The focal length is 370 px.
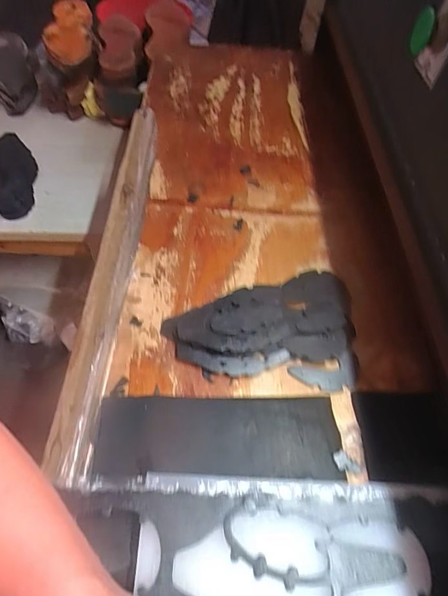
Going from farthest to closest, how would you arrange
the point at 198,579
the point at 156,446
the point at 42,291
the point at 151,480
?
the point at 42,291
the point at 156,446
the point at 151,480
the point at 198,579

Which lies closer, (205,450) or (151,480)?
(151,480)

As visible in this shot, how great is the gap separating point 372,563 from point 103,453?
25.0 cm

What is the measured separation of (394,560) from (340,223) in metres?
0.387

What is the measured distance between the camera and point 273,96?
697mm

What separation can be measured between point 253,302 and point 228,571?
0.258 m

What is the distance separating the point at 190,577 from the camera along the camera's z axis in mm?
289

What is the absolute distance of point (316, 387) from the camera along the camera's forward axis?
15.96 inches

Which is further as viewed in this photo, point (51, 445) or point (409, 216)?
point (409, 216)

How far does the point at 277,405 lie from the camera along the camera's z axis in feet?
1.277

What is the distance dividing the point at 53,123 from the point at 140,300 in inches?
30.63

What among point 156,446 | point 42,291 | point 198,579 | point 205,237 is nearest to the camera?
point 198,579

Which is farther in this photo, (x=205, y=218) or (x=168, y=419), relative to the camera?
(x=205, y=218)

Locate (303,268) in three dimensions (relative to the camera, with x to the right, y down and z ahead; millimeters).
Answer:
(104, -39, 488)

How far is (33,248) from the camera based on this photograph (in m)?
0.816

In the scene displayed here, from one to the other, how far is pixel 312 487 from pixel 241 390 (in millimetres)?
112

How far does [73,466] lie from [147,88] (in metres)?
0.654

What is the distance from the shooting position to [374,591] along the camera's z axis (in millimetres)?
294

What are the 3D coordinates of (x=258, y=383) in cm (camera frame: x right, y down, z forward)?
(3.6, 9.2, 40.1)

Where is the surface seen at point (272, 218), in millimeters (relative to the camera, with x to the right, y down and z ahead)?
(70, -114, 535)

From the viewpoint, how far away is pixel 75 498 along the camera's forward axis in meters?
0.312

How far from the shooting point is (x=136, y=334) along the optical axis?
0.429 metres

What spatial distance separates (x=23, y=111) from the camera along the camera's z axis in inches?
36.97
